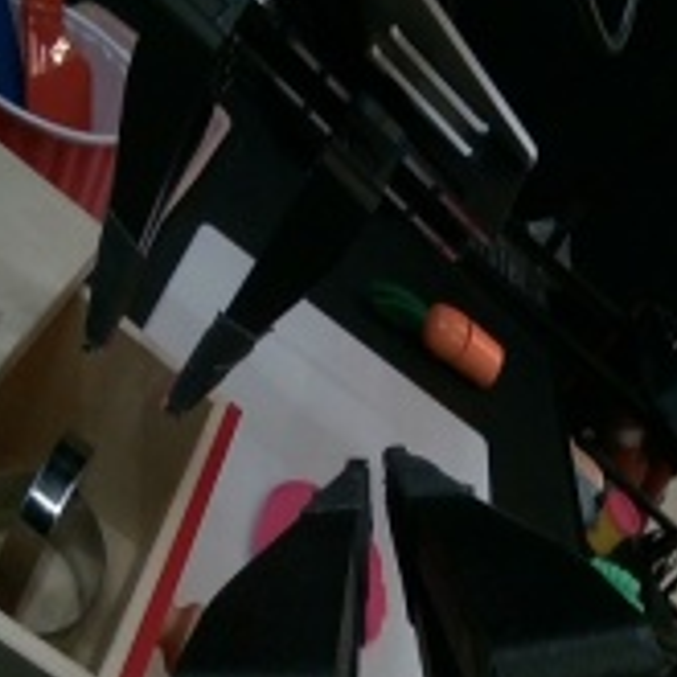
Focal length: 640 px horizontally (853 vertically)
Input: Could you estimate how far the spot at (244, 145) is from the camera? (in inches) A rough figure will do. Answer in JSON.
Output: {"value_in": 20}
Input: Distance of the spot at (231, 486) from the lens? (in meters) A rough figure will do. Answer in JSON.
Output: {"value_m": 0.31}
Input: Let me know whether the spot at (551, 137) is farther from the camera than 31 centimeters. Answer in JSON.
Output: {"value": true}
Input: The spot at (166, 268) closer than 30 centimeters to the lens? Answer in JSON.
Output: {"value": false}
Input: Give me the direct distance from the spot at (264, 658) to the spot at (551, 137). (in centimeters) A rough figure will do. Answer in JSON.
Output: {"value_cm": 74}
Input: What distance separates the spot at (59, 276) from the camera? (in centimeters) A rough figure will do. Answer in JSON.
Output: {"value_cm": 22}
